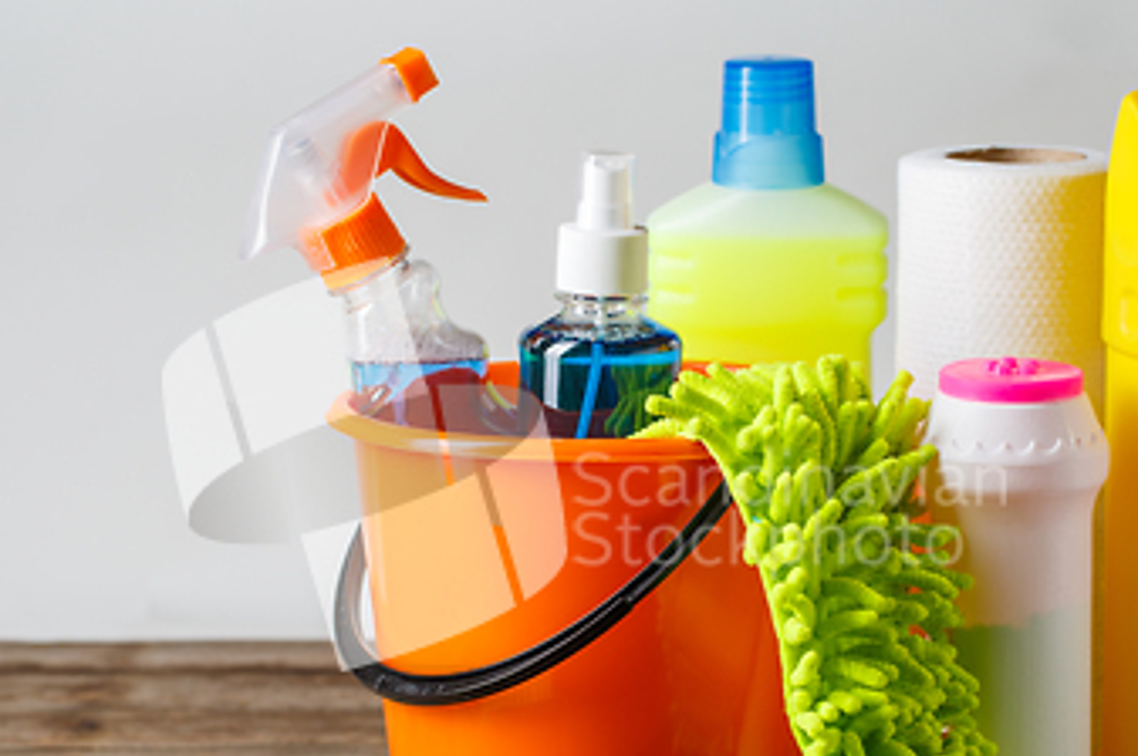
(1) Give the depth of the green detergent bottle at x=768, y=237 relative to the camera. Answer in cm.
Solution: 96cm.
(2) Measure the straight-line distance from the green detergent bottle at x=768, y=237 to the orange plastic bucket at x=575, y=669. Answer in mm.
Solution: 190mm.
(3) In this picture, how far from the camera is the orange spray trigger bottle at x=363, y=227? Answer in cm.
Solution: 88cm.
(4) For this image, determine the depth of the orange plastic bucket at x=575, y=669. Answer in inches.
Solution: 34in.
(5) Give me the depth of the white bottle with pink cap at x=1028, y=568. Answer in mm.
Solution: 859mm.
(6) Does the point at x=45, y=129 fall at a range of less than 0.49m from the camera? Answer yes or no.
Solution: No.
